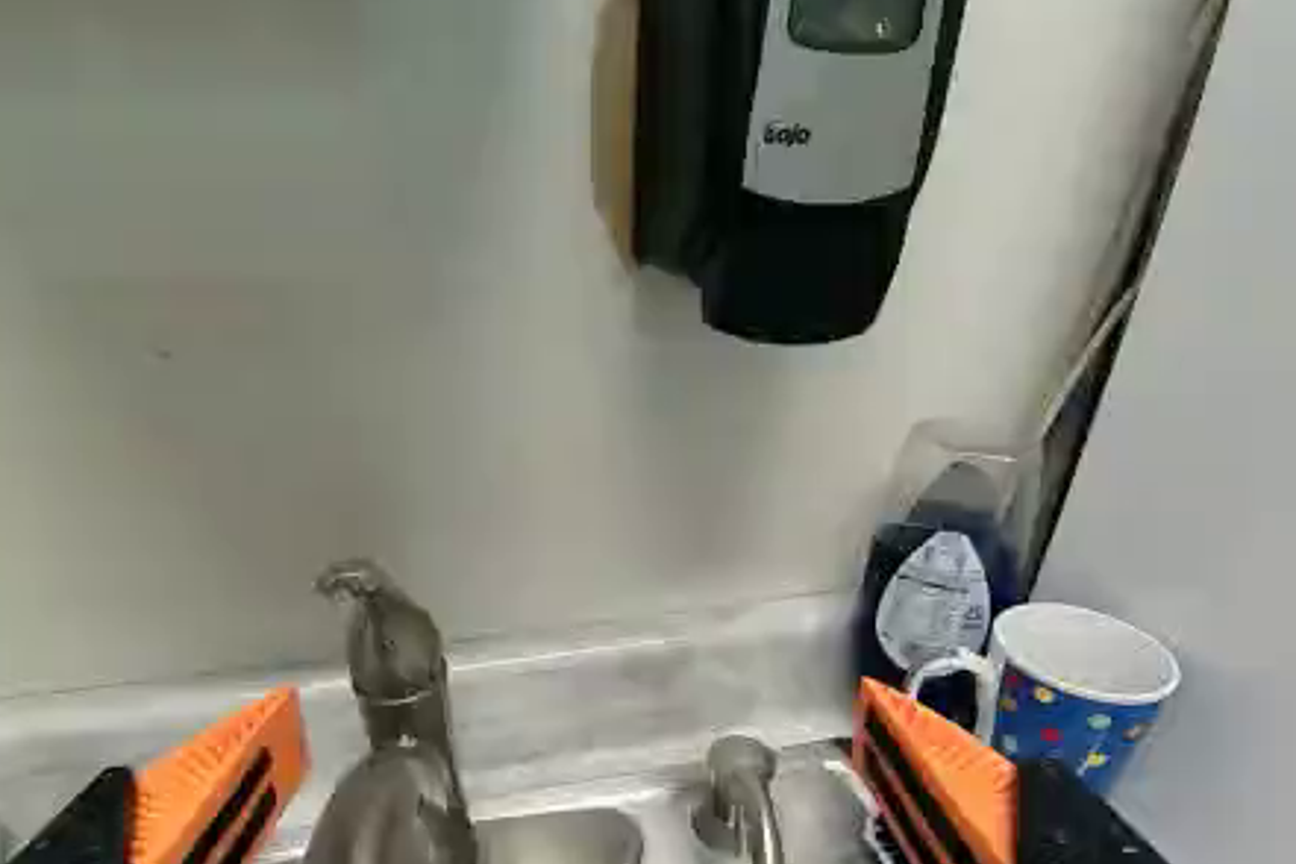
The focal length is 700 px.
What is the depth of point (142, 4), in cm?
28.8
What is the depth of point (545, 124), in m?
0.342
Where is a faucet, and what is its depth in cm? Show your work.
Position in the image: (744, 759)
Endpoints: (729, 735), (740, 852)
Size in pixels = sqrt((740 - 729)^2 + (852 - 735)^2) = 118 px
Actual size: about 7.5 cm
Depth = focal length * actual size / size in pixels = 700 * 7.5 / 118 = 44.5 cm
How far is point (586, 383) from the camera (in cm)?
41.0
